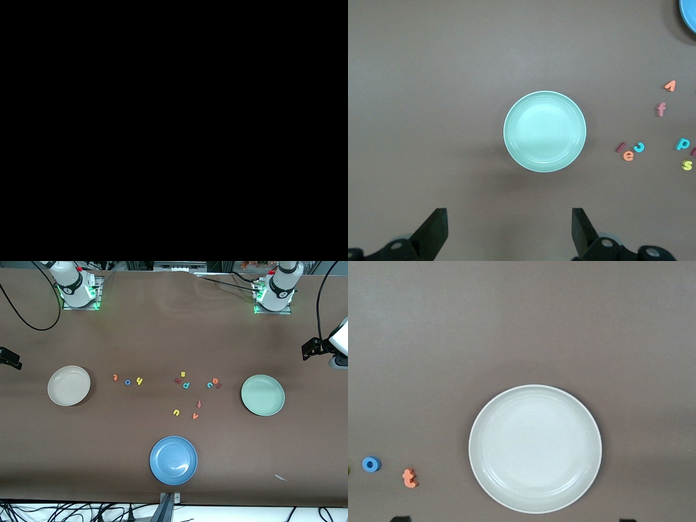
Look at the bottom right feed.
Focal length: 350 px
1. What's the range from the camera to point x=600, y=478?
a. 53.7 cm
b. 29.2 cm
a
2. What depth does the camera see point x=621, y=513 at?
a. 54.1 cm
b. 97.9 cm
a
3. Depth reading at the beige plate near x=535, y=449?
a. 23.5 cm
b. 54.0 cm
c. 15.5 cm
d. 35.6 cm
b
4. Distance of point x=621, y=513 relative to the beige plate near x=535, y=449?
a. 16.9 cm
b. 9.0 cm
a
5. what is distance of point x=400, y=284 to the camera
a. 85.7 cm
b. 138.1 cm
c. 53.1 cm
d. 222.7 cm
c
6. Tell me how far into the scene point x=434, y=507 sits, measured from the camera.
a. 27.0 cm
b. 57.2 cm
b
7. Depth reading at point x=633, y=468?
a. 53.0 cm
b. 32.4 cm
a
